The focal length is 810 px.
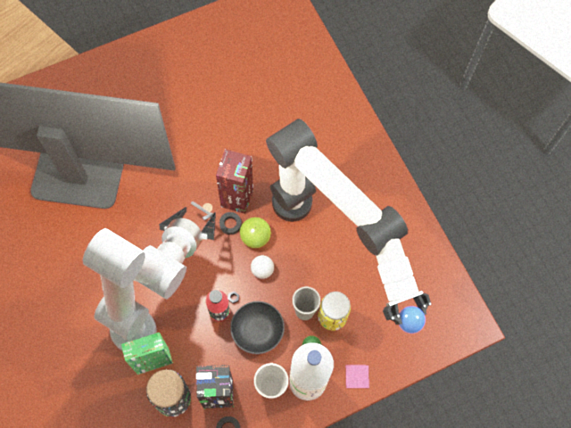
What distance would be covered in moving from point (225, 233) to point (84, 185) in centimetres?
38.6

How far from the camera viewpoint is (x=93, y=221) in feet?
6.773

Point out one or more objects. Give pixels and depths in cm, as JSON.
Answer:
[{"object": "ball", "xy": [412, 319], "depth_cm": 175.1}, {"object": "bottle", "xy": [310, 371], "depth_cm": 167.0}]

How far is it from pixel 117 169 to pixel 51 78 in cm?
34.1

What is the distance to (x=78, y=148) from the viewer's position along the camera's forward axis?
1940mm

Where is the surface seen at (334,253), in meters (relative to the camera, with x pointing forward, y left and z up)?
(2.046, -0.122, -0.100)

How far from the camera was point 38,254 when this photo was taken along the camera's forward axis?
2.031 m

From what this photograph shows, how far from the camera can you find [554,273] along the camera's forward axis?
107.09 inches

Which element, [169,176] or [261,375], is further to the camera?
[169,176]

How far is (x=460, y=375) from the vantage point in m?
2.593

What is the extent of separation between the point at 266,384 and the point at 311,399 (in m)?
0.113

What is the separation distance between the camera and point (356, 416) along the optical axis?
2.542 m

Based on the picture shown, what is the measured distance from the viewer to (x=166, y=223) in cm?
189.9

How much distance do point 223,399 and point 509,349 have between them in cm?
120.6

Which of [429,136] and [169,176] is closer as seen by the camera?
[169,176]

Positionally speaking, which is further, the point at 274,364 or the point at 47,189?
the point at 47,189

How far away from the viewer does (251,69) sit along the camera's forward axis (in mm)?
2229

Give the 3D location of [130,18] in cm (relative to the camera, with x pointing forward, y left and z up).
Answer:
(304.4, 58.0, 73.4)
